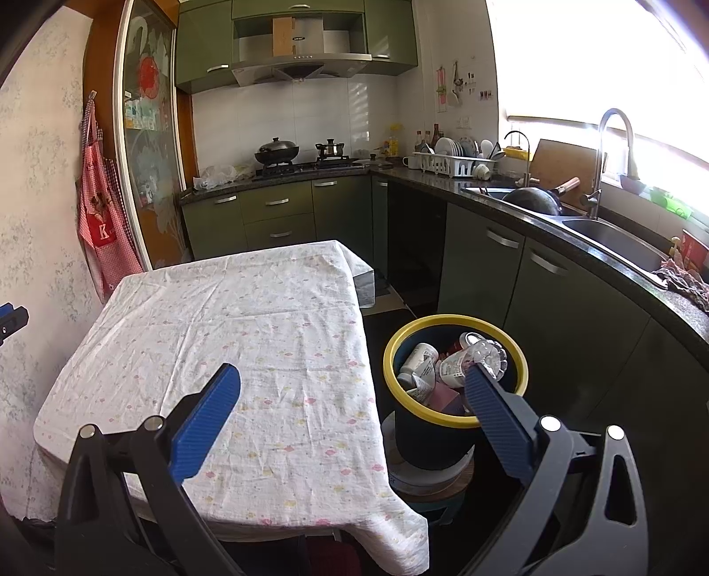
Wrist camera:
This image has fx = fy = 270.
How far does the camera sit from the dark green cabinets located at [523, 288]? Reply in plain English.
The picture puts the dark green cabinets located at [523, 288] at a depth of 65.6 cm.
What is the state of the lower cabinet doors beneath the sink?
They are shut.
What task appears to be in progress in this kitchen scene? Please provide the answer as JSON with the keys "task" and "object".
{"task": "handling or disposing of waste", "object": "container with a yellow rim holding discarded items"}
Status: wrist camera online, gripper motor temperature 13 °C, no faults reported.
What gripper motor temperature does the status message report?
The reported gripper motor temperature is 13 °C.
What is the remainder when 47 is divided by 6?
The remainder when 47 is divided by 6 is 5.
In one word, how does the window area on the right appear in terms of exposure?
Overexposed
